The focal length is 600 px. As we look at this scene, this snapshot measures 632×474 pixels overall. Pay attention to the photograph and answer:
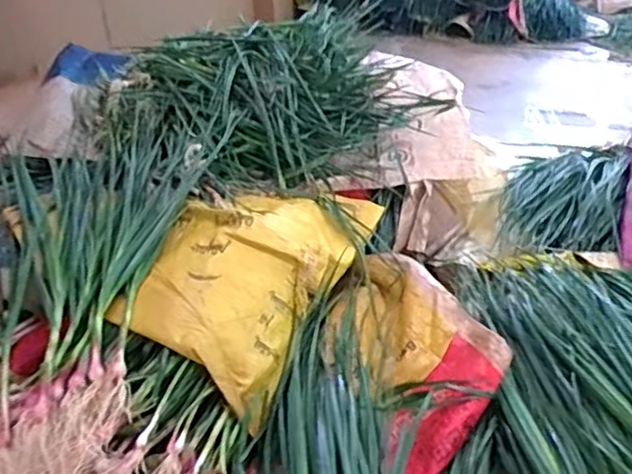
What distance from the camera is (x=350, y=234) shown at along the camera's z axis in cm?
92.2

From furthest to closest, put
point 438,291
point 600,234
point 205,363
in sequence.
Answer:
point 600,234
point 438,291
point 205,363

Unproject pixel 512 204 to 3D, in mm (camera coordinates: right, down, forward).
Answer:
(351, -58, 1068)

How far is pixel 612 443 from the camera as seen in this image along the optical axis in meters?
0.609

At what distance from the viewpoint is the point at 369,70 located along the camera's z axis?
1.131 metres

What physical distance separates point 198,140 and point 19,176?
0.924 ft

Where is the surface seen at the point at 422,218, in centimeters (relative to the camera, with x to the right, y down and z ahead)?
(18.9, -3.2, 106.6)

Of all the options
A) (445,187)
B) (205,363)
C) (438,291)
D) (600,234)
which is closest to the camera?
(205,363)

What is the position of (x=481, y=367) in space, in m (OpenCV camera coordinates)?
(0.195, 0.155, 0.706)

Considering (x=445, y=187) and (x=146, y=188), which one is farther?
(x=445, y=187)

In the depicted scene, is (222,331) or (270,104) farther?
(270,104)

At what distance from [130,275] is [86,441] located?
0.228 meters

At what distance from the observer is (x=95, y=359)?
0.688 m

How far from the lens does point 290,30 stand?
123.0 centimetres

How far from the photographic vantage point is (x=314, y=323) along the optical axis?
0.829 m

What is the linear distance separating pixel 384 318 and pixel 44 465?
0.474 metres

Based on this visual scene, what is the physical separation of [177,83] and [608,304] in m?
0.768

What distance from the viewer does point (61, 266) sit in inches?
29.19

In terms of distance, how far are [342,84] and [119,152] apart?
42.6 cm

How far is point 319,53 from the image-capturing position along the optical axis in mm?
1197

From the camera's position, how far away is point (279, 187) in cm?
102.4

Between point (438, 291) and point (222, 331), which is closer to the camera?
point (222, 331)

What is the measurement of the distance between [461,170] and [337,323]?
436 mm
